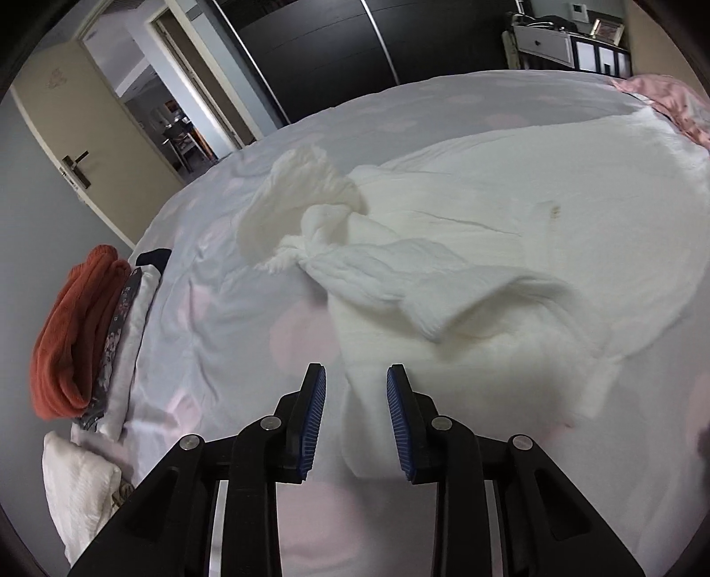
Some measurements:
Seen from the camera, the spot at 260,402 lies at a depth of 194 millimeters.
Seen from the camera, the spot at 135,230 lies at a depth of 1088 millimeters.
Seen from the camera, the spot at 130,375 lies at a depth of 280 millimeters.
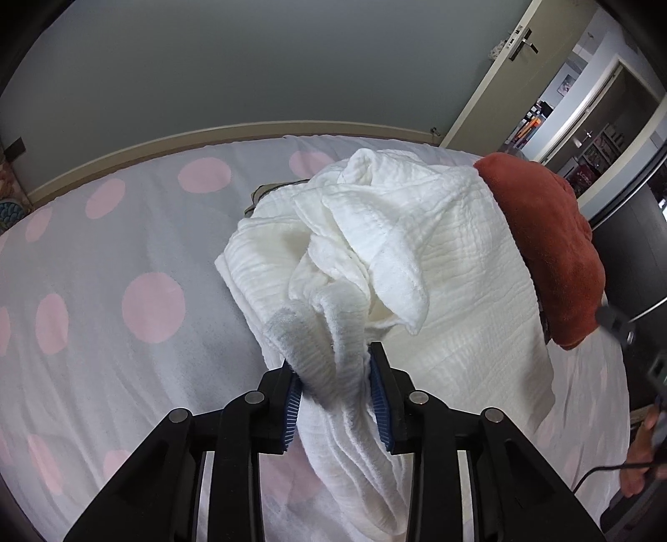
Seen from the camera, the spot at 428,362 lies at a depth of 148 millimeters.
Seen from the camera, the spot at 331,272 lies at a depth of 127 millimeters.
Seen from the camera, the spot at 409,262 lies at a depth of 125 millimeters.
